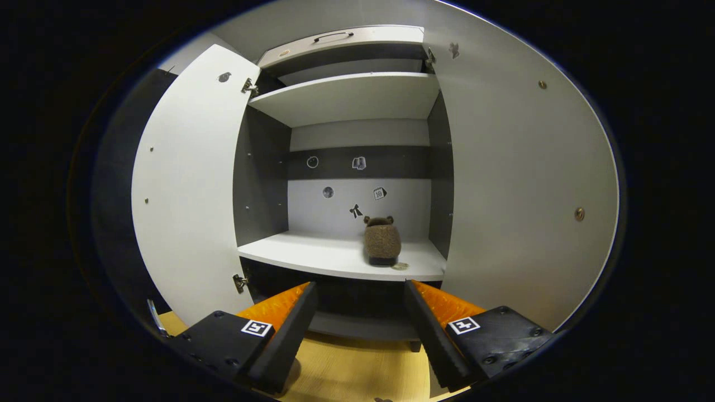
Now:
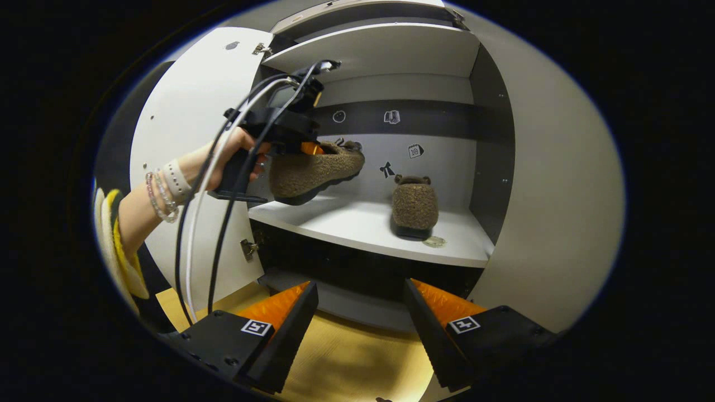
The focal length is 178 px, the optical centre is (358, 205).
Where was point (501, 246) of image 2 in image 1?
[451, 261]
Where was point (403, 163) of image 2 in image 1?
[369, 205]
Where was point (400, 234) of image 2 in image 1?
[372, 263]
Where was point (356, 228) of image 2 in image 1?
[334, 261]
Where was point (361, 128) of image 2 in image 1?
[331, 173]
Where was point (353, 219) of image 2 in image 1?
[331, 254]
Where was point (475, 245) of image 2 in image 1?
[433, 265]
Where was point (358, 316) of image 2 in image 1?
[346, 334]
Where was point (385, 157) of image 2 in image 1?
[353, 199]
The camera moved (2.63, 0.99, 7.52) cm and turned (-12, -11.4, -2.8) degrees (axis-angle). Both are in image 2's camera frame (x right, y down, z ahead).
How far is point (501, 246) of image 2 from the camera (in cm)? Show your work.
In image 1: (451, 261)
Lens distortion: too large to triangulate
Estimated depth ≈ 14.9 cm
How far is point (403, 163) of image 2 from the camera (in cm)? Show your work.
In image 1: (369, 205)
Lens distortion: too large to triangulate
Estimated depth ≈ 46.0 cm
